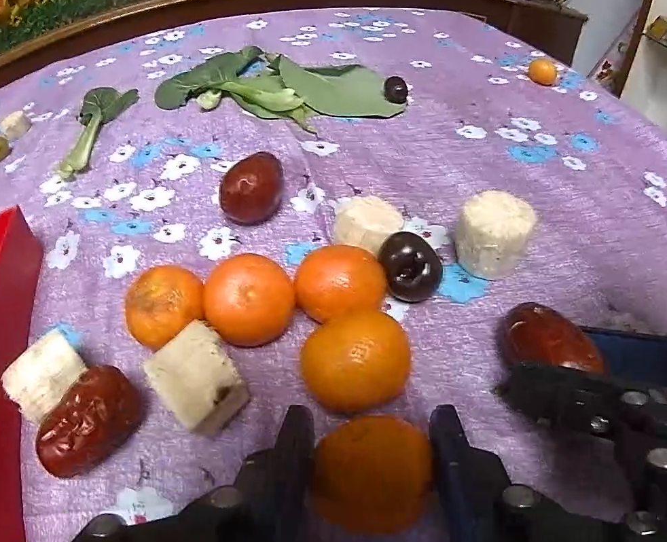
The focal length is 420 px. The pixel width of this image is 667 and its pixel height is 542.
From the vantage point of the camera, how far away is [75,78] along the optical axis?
1.352 feet

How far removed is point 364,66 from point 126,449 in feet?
1.17

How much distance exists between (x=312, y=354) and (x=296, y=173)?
5.35 inches

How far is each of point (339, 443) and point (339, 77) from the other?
32.3cm

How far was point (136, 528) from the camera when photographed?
2.62 inches

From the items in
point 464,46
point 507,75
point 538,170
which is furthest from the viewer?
point 464,46

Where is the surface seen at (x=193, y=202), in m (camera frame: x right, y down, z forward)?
(-0.078, -0.039, 0.220)

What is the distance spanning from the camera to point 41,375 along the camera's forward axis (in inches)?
4.66

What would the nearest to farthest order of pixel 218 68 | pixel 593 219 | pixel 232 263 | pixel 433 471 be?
pixel 433 471 → pixel 232 263 → pixel 593 219 → pixel 218 68

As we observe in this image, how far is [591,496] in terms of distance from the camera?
11.1 centimetres

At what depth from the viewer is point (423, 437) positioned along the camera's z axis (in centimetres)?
11.0

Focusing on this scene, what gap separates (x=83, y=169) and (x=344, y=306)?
23.0 cm

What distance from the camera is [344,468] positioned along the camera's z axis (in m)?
0.10

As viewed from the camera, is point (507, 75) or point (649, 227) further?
point (507, 75)

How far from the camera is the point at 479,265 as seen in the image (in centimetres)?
17.8

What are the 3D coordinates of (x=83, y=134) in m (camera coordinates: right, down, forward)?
(-0.202, -0.112, 0.279)

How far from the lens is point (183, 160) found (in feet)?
0.81

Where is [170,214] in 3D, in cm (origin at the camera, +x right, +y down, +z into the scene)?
(-8.9, -3.2, 21.4)

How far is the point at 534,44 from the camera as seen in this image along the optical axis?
1.26 m

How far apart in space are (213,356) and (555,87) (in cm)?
44.9

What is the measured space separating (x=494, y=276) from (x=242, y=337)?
113mm

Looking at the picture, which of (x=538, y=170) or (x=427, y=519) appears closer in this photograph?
(x=427, y=519)

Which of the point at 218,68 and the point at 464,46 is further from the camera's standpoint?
the point at 464,46
